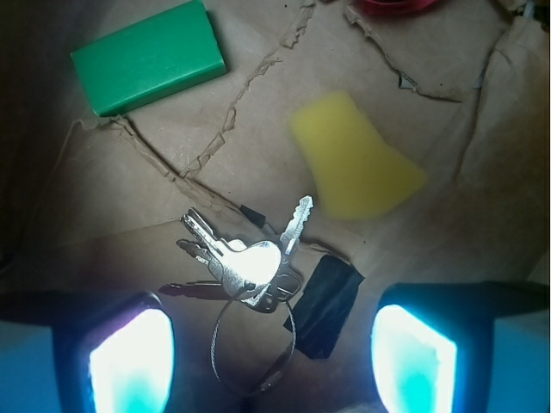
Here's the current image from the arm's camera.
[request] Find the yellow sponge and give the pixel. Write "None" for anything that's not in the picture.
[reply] (353, 159)
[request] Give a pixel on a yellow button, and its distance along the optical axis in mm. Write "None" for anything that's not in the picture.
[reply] None
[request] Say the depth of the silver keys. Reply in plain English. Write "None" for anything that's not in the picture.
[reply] The camera is 134 millimetres from the silver keys.
